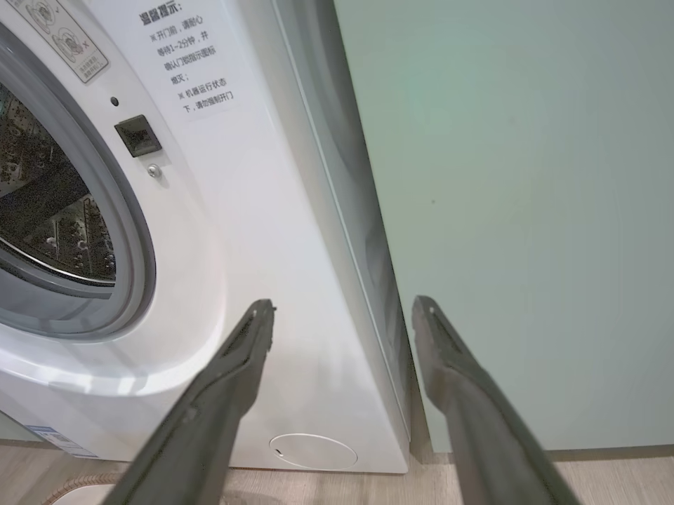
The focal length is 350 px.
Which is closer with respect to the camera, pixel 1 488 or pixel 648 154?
pixel 648 154

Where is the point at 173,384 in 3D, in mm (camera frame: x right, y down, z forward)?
(-177, 144, 368)

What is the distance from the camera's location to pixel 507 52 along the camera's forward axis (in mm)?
152

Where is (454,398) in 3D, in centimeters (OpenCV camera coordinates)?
(2.6, 3.2, 7.5)

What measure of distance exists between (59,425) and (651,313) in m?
0.728

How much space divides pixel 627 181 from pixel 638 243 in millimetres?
47

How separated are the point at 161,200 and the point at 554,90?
247 mm

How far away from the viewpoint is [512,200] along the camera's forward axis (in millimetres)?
195

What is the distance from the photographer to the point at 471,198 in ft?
0.648

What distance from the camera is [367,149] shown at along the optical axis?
0.189 metres

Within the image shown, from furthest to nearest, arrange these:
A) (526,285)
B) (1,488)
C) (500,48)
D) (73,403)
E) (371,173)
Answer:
(1,488)
(73,403)
(526,285)
(371,173)
(500,48)

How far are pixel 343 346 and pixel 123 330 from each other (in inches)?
9.44

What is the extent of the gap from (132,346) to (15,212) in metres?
0.314

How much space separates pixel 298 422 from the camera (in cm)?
38.1

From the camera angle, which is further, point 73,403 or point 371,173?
point 73,403

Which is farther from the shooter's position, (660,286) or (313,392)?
(313,392)

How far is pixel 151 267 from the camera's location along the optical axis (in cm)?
29.1

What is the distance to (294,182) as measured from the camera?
7.90 inches

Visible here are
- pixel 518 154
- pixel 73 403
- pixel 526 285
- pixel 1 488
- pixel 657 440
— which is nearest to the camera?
pixel 518 154

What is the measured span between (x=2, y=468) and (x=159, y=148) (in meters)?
0.906

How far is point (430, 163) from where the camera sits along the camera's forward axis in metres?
0.189

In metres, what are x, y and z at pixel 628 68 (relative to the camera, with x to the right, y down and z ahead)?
(0.133, -0.084, 0.149)

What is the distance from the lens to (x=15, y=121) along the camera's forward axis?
1.705 feet
